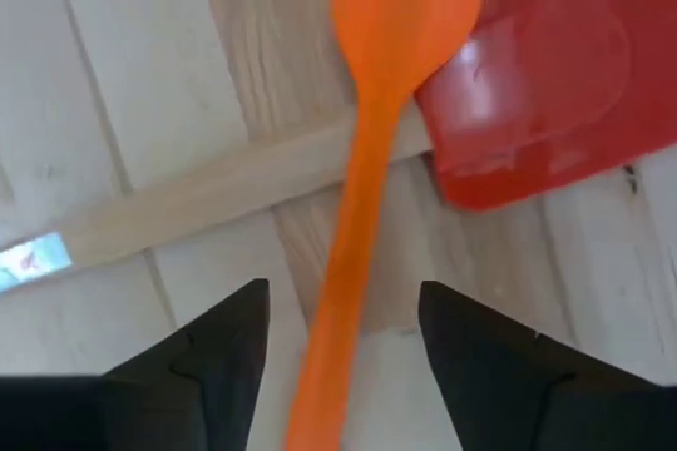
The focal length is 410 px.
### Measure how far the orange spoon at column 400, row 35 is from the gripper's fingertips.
roughly 3 inches

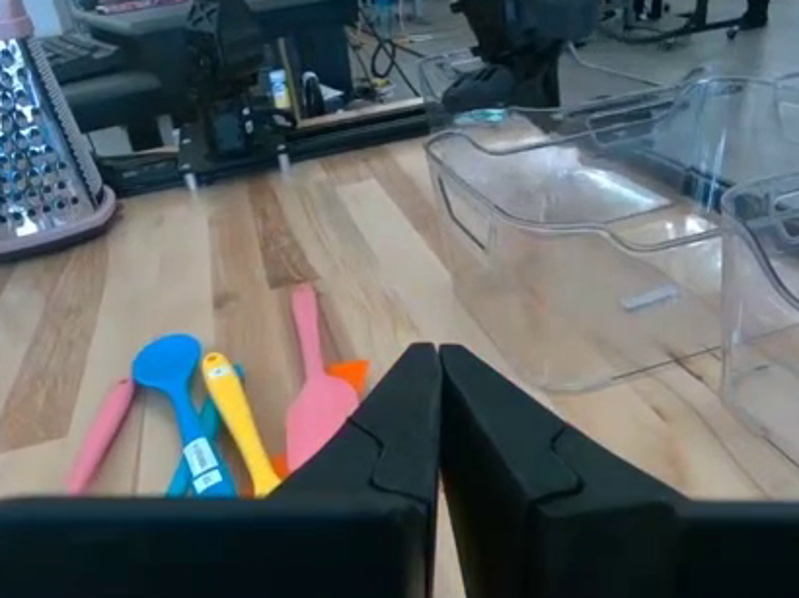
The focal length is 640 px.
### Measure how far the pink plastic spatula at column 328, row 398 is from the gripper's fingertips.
roughly 9 inches

